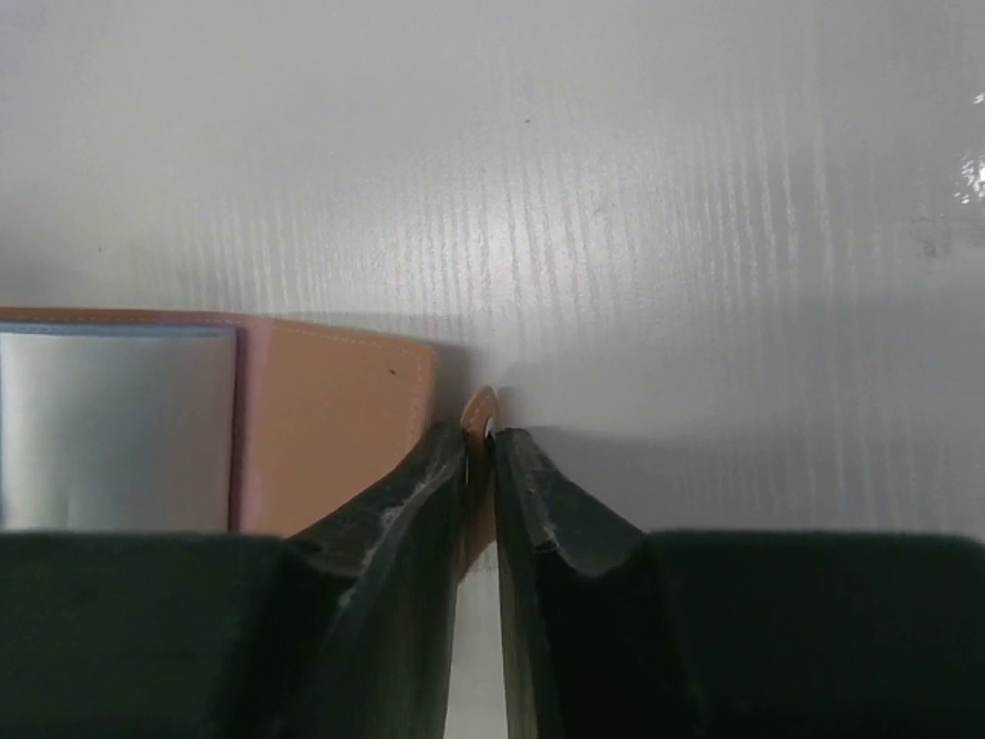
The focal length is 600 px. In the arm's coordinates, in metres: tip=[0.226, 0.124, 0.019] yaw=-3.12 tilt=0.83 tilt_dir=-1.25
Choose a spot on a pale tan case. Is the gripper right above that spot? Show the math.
Pale tan case: at (333, 401)
Where the gripper would land: (486, 441)
Offset right in the image ≈ -0.040 m
Offset up in the image ≈ 0.010 m
Image right, in the arm's axes = (cos(yaw), sin(yaw)) = (cos(-3.12), sin(-3.12)) = (-1.000, -0.022)
Image up, in the arm's axes = (-sin(yaw), cos(yaw)) = (0.022, -1.000)
Move = offset right * image right + offset up * image up = -0.040 * (-1.000, -0.022) + 0.010 * (0.022, -1.000) = (0.040, -0.009) m
Target = tip + move = (0.226, 0.124) + (0.040, -0.009) = (0.266, 0.115) m
Distance to move = sqrt(0.040^2 + (-0.009)^2) = 0.041 m
Lined up (within 0.02 m)? 0.041 >= 0.02, so no
